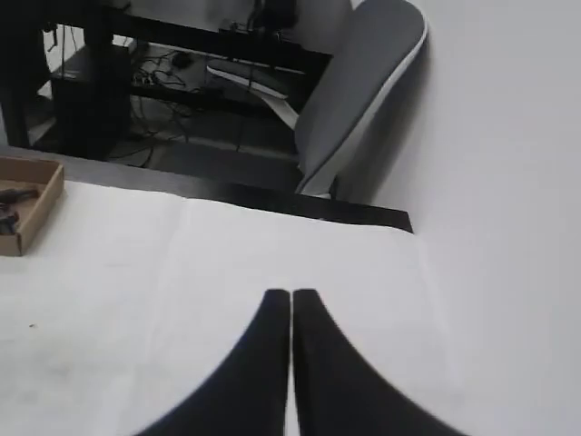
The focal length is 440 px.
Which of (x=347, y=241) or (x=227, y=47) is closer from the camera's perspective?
(x=347, y=241)

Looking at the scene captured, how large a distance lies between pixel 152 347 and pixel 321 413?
1.624 feet

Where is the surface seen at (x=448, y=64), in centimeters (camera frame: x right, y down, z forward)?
(25.9, -22.0, 73.4)

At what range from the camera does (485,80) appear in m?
0.60

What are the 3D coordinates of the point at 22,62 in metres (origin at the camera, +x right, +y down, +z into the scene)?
(-0.945, -0.478, 1.579)

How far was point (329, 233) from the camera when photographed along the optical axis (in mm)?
736

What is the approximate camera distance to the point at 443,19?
78.7 centimetres

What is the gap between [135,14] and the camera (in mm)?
1373

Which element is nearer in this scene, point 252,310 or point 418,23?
point 252,310

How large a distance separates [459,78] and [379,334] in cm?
40.0

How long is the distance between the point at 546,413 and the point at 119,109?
2.03 metres

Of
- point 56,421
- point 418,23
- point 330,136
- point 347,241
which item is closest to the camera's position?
point 56,421

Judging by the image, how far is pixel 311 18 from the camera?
1.47 m

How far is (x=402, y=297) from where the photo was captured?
0.66 metres

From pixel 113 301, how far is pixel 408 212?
0.52m

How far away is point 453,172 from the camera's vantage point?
661 mm

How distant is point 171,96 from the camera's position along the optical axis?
2378 millimetres

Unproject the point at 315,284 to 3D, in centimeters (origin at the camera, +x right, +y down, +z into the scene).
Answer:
(3.6, 12.5, 64.0)

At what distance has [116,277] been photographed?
0.58m

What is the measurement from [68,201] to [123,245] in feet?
0.42

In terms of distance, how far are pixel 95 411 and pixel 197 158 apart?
989mm

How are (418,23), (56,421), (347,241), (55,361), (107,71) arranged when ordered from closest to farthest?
(56,421) < (55,361) < (347,241) < (418,23) < (107,71)
